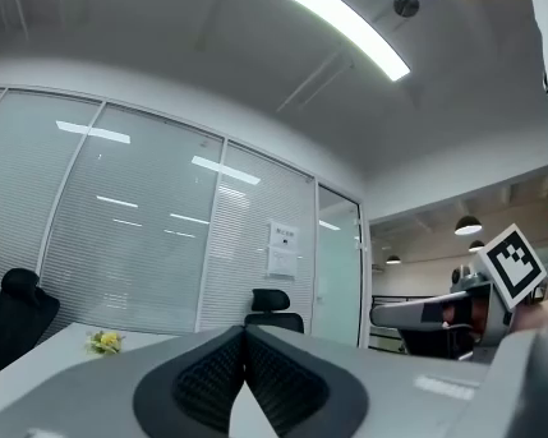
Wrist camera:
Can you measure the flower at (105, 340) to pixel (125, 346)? About 181 mm apart.
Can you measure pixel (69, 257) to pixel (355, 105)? About 3552 mm apart.
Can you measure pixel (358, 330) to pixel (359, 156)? About 2696 mm apart.
